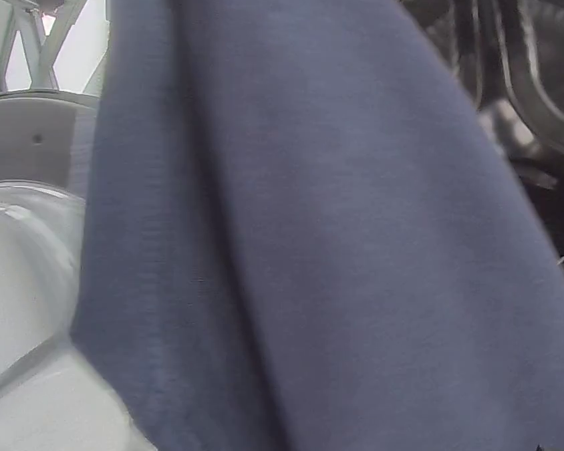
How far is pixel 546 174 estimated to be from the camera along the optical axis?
37.7 centimetres

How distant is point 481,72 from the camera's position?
1.280 feet

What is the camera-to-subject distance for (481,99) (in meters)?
0.399

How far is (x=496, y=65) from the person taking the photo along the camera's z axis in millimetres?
375

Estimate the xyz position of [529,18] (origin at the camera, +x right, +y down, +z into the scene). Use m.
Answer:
(0.298, -0.284, 0.344)

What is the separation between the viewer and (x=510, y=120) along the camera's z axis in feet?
1.255

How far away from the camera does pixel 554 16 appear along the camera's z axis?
32.8 cm

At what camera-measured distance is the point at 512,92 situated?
0.370m

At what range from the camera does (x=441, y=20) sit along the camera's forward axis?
0.415 meters

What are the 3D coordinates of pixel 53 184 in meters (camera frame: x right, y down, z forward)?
(-0.195, -0.038, 0.280)

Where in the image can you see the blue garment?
[323,232]

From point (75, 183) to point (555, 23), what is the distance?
22.13 inches
